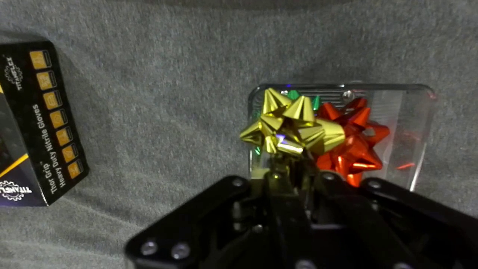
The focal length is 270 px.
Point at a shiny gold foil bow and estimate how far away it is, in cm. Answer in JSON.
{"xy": [288, 132], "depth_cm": 15.3}
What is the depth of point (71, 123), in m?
0.262
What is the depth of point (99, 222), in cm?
31.0
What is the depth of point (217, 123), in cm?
25.2
